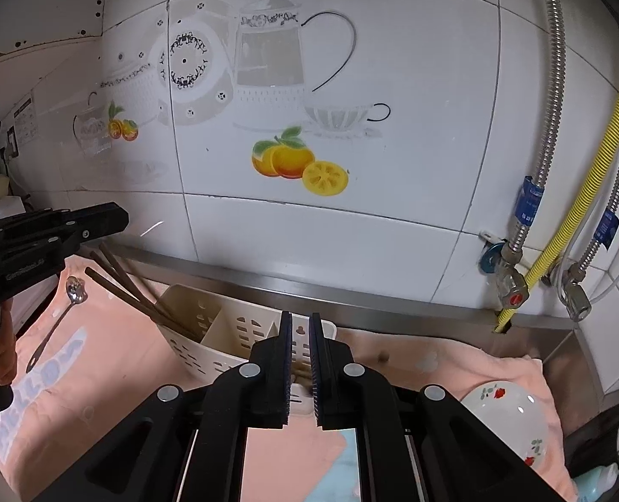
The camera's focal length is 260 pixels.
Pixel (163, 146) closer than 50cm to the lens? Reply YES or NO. YES.
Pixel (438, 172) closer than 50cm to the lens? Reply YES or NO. YES.
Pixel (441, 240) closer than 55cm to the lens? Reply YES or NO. YES.
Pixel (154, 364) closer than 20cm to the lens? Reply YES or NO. NO.
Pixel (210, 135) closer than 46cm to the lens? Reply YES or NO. YES.
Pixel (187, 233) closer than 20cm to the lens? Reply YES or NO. NO.
